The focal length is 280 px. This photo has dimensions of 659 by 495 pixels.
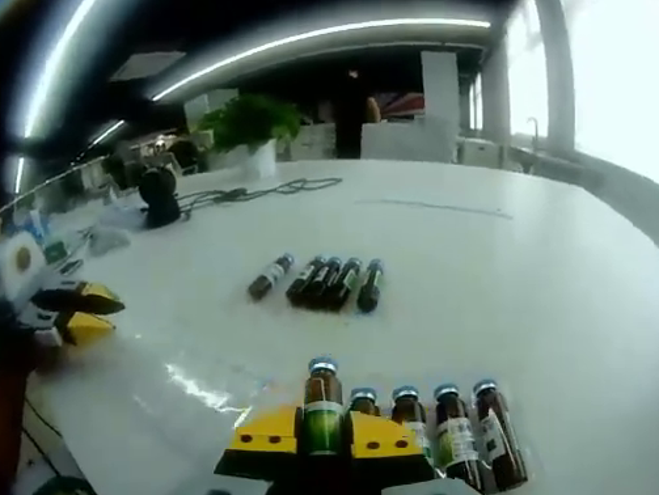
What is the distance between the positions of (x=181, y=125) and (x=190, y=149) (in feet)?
6.011

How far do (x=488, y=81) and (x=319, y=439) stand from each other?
5271 millimetres

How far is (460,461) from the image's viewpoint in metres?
0.089

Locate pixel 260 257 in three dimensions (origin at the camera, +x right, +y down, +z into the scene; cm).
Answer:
(-9.1, 1.2, 35.4)

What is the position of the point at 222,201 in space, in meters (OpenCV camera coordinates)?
(-0.279, -0.126, 0.681)

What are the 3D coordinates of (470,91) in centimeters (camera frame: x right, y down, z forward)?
(251.1, -292.6, 397.5)

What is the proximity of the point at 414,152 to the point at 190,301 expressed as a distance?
1496 mm

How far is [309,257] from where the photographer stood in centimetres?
33.9

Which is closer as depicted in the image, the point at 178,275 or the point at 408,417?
the point at 408,417

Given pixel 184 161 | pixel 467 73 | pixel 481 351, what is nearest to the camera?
pixel 481 351

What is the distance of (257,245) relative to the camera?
39.0 cm

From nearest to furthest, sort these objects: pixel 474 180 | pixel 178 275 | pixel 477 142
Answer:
1. pixel 178 275
2. pixel 474 180
3. pixel 477 142

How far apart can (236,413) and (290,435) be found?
0.310ft

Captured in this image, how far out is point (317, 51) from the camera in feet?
13.217

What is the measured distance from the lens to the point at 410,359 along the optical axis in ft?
0.584

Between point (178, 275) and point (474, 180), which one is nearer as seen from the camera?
point (178, 275)

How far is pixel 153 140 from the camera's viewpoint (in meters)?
4.500

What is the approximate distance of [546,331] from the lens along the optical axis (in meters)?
0.176

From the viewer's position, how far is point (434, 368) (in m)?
0.167

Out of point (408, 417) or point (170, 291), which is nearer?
point (408, 417)

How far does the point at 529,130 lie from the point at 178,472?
3.107m

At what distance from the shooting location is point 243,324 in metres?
0.232

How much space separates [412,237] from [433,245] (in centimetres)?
3.5
